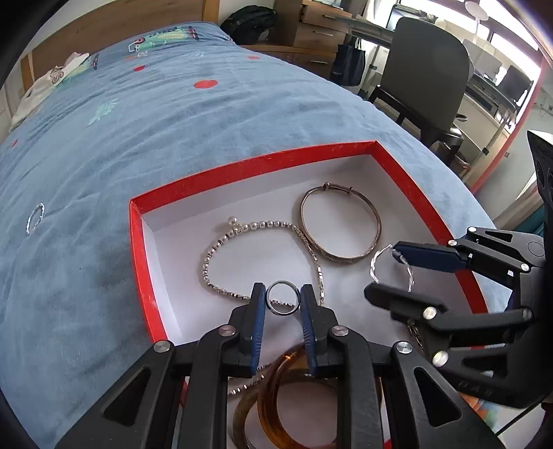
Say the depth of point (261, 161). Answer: 13.6 cm
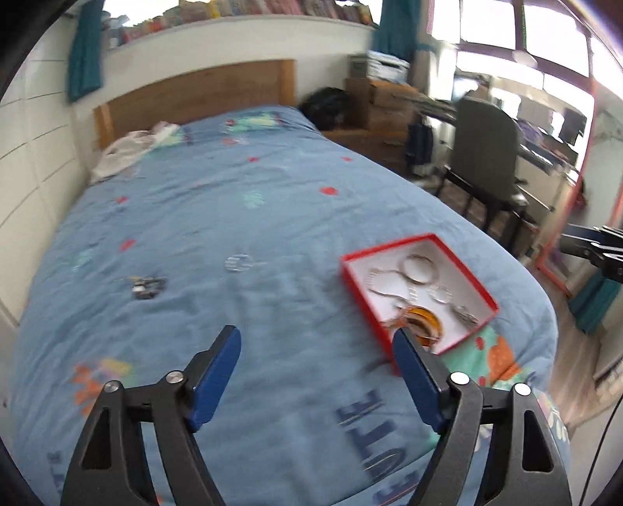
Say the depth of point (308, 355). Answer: 29.7 cm
